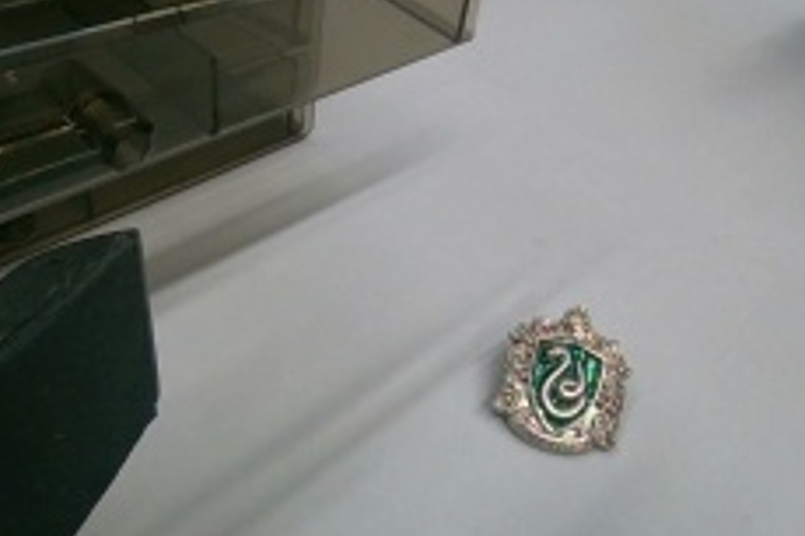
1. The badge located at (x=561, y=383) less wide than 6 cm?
Yep.
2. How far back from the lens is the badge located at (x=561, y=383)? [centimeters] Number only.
19.9
